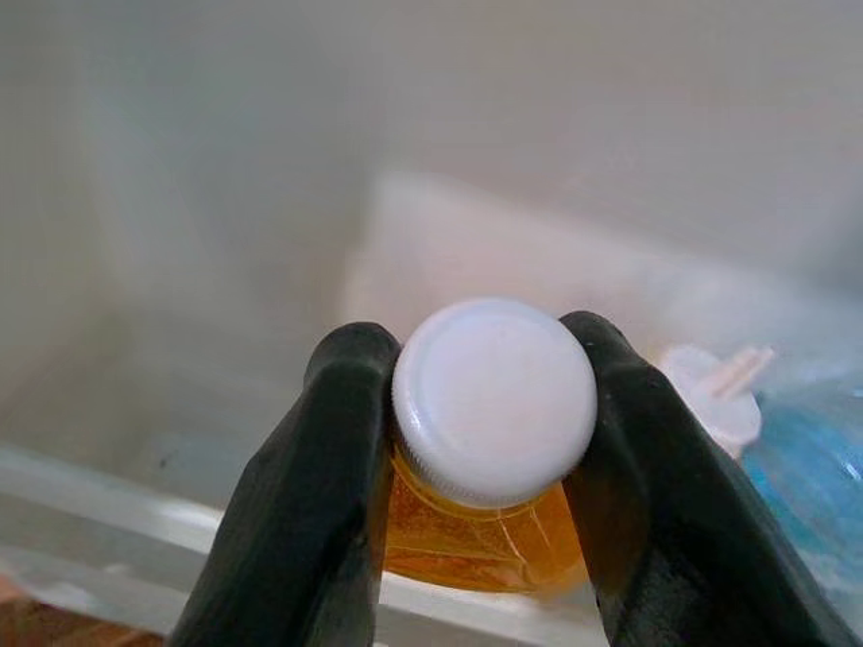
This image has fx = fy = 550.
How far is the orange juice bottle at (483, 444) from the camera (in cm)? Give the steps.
True size: about 2.5 cm
Edges: (397, 440), (584, 450)
Size in the image = sqrt((584 - 397)^2 + (450 - 440)^2) = 187 px
Depth = focal length * true size / size in the image = 550 * 2.5 / 187 = 7.4 cm
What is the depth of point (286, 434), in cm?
6.6
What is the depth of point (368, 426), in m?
0.067
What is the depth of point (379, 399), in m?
0.072
